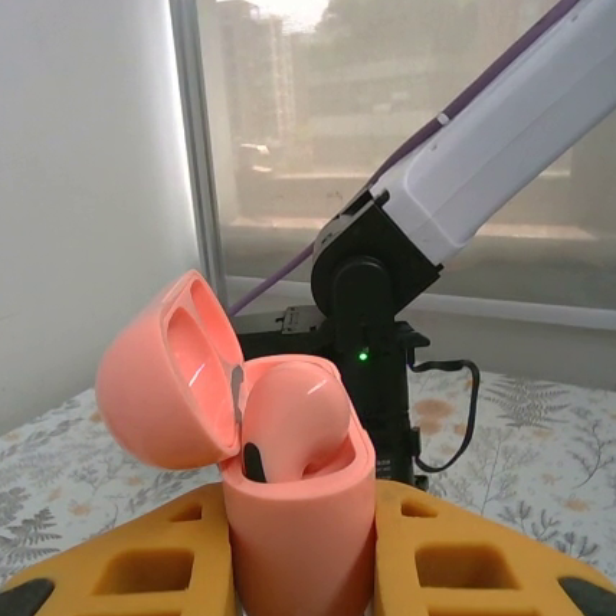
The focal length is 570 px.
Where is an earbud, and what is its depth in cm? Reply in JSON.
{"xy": [297, 406], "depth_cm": 7.6}
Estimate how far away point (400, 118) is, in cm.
81.7
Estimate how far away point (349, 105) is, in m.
0.845
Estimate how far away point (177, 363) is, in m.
0.073
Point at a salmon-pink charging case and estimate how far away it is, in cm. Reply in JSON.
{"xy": [170, 392], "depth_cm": 7.0}
